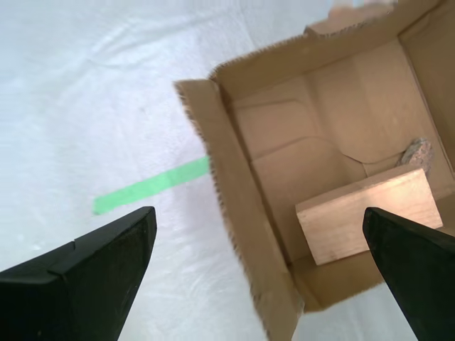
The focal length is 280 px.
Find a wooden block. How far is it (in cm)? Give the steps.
Pixel: (330, 217)
Opposite edges: (305, 234), (430, 193)
Span in pixels = sqrt((430 - 305)^2 + (234 - 193)^2) = 132 px
Physical span ≈ 12.1 cm
Distance from the camera = focal length * physical span / span in pixels = 280 * 12.1 / 132 = 25.7 cm
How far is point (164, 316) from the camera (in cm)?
32.0
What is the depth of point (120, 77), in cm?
31.9
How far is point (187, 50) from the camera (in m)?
0.319
